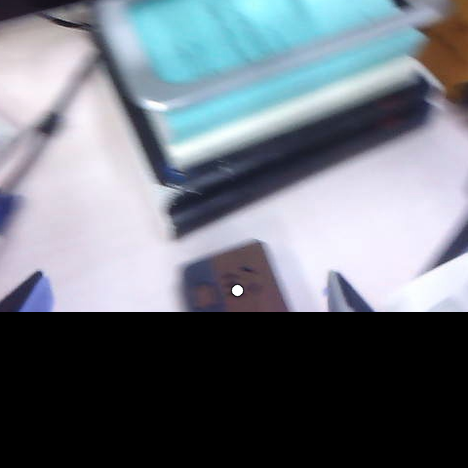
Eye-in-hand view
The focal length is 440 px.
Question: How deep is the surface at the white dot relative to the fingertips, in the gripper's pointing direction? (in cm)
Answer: ~15cm

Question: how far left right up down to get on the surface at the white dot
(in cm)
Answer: right: 1cm, down: 20cm

